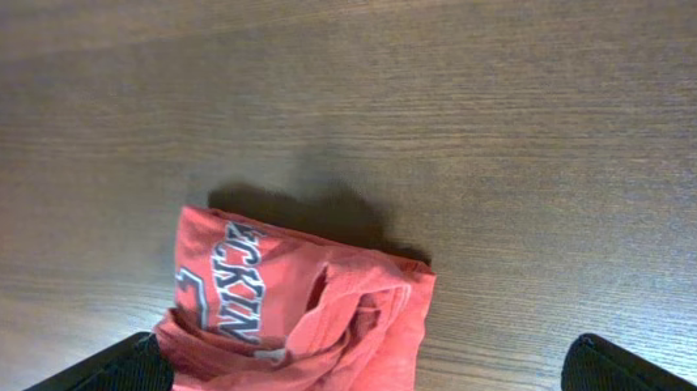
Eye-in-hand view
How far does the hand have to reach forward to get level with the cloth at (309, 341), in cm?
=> 14.5cm
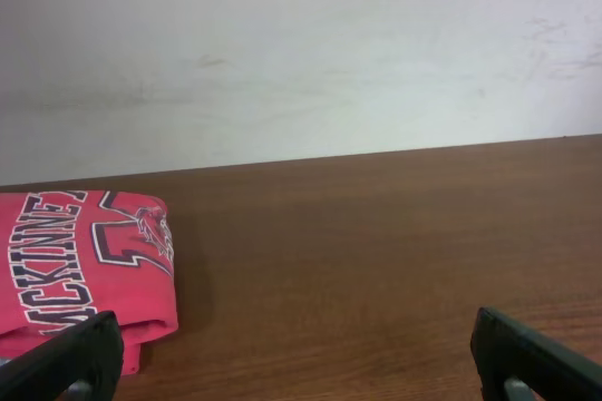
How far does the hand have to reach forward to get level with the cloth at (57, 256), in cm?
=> 16.3cm
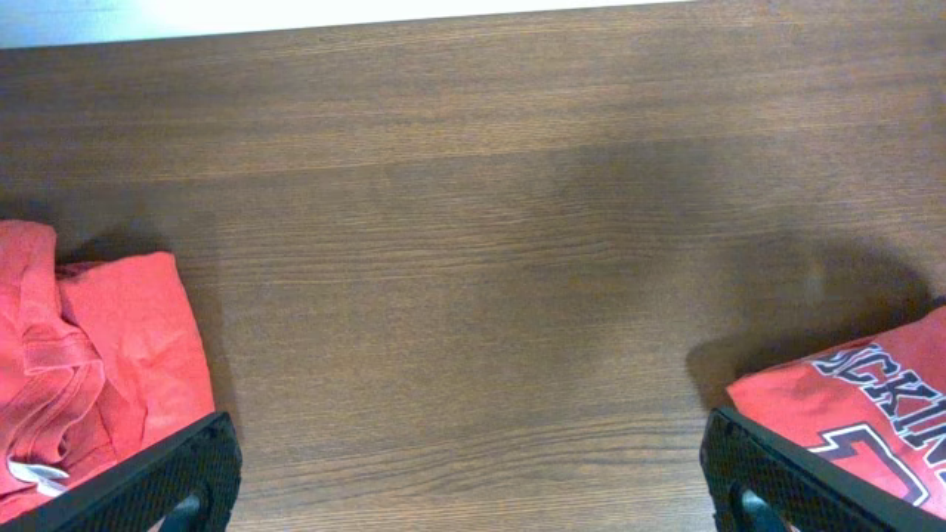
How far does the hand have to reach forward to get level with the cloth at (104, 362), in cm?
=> 20.8cm
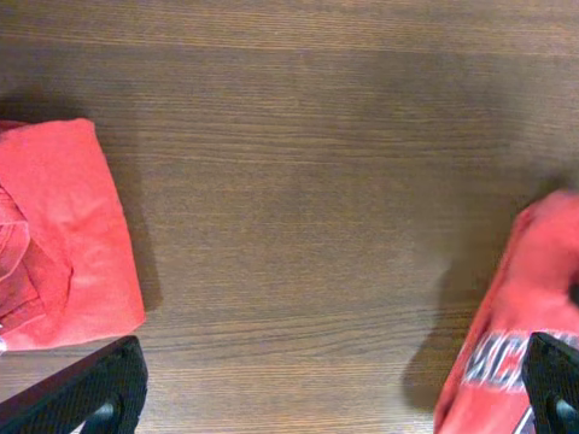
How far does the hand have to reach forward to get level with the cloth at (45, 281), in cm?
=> 18.2cm
